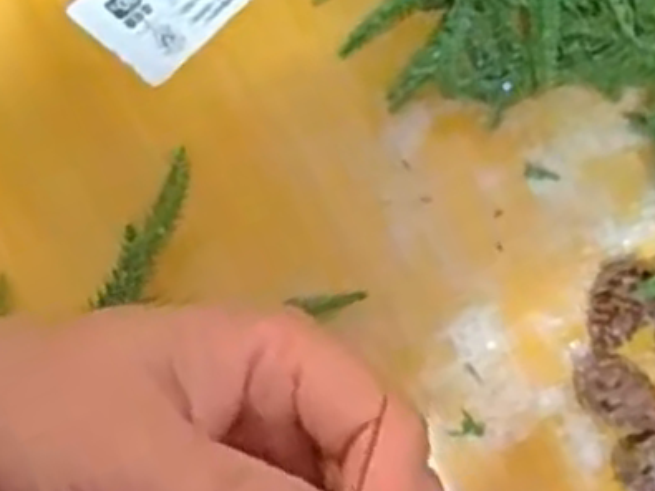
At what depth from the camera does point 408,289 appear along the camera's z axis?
404 millimetres

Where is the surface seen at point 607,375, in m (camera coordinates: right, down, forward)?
(0.098, 0.045, 0.382)

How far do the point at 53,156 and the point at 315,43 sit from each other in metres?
0.111

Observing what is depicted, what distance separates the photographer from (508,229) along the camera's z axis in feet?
1.364

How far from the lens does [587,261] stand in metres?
0.415

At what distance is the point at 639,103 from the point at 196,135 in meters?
0.173

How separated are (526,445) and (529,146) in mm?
116

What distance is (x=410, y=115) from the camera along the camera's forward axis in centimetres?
42.5

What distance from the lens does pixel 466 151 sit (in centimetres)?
42.3

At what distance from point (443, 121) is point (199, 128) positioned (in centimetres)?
9.4

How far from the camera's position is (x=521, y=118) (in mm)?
429

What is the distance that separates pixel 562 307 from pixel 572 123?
76mm

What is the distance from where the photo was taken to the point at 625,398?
1.248ft

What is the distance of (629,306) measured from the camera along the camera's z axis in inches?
15.41

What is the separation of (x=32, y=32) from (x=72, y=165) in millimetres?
59

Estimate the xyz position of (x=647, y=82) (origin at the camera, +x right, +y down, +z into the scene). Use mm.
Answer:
(125, -64, 430)

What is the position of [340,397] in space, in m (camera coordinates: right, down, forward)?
(0.003, 0.032, 0.227)

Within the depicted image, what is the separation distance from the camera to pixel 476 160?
422 mm
